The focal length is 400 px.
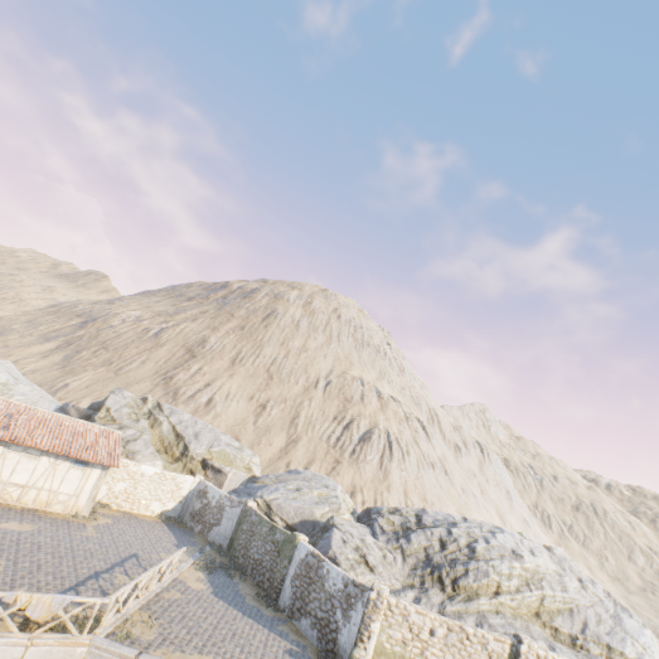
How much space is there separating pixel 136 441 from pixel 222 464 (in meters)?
6.61

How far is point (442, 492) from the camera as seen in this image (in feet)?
185

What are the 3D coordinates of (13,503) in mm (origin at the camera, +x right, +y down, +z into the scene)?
(-15851, 8980, 20966)

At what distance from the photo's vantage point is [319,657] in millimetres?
14659

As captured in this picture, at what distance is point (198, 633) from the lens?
14087 mm

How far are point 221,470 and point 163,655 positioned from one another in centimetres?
1849

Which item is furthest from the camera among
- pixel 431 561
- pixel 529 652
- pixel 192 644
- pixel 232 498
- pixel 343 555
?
pixel 232 498

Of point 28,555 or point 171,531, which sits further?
point 171,531

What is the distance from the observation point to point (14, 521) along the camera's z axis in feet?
62.5

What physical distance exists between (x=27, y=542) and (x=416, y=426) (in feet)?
192

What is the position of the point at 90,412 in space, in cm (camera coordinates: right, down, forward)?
(-1940, 714, 3400)

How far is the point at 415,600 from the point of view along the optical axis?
18.5 metres

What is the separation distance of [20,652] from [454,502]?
5495cm

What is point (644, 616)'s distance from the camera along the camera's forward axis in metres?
71.5

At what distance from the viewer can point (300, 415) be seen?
59.1 meters

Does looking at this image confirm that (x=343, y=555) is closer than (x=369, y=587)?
No

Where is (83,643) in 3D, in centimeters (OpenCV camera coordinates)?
(-702, 912, 1155)

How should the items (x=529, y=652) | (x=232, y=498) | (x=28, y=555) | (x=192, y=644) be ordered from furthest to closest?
(x=232, y=498) → (x=28, y=555) → (x=529, y=652) → (x=192, y=644)

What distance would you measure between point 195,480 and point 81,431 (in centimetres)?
829

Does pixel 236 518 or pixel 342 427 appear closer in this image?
pixel 236 518

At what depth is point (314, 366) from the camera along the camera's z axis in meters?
74.2

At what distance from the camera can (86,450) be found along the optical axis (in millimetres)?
22803

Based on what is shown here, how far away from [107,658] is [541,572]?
22.2 meters
